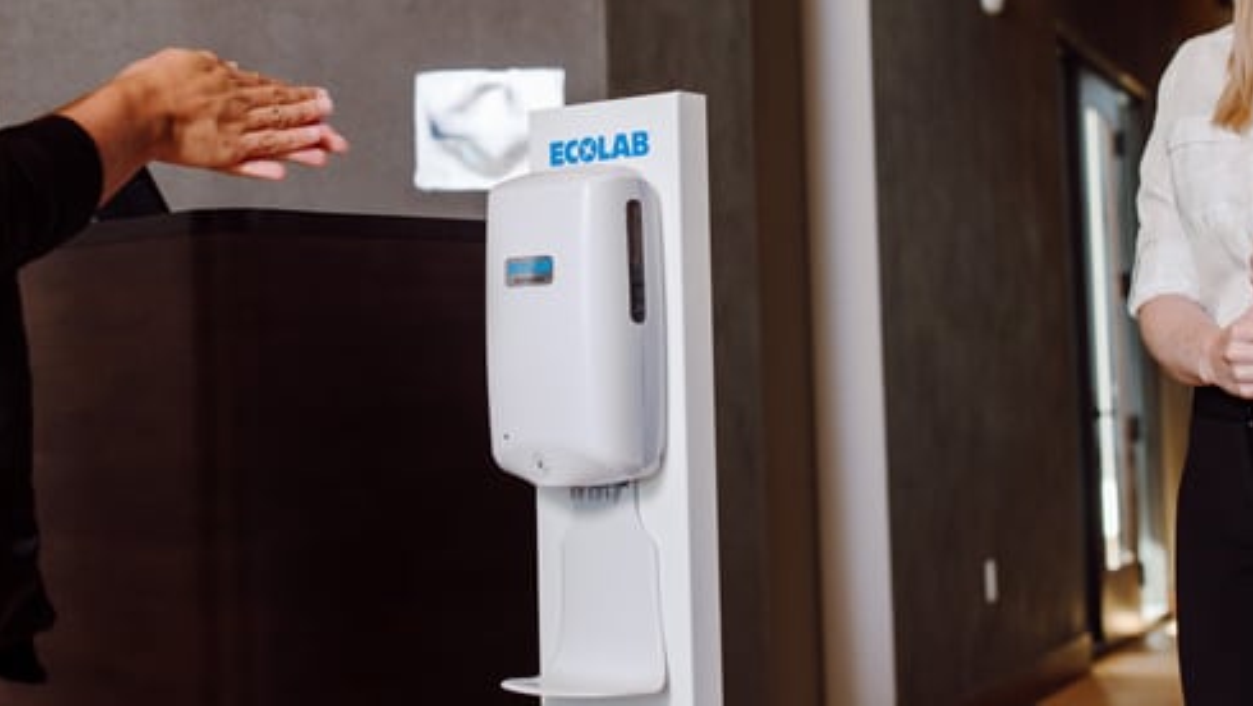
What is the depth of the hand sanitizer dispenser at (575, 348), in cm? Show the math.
Edge pixels: (577, 165), (575, 490)
Actual size ≈ 34.2 cm
Size in pixels = sqrt((577 - 575)^2 + (490 - 165)^2) = 325 px
Focal length ≈ 2210 px
Depth = focal length * actual size / size in pixels = 2210 * 34.2 / 325 = 232.6 cm
